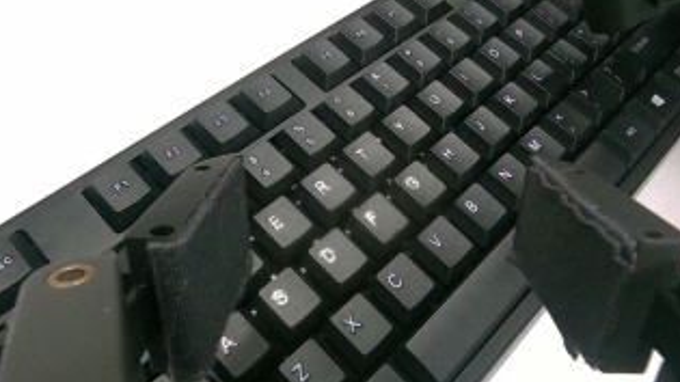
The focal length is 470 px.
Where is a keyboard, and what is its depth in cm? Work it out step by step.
Position in the image: (391, 124)
Endpoints: (294, 48), (488, 367)
Size in the image = √((488 − 294)² + (367 − 48)²) = 373 px
Real size ≈ 13.1 cm
Distance = focal length × real size / size in the image = 470 × 13.1 / 373 = 16.5 cm
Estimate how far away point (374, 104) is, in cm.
17.0
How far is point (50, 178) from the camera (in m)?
0.16
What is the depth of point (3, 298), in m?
0.12
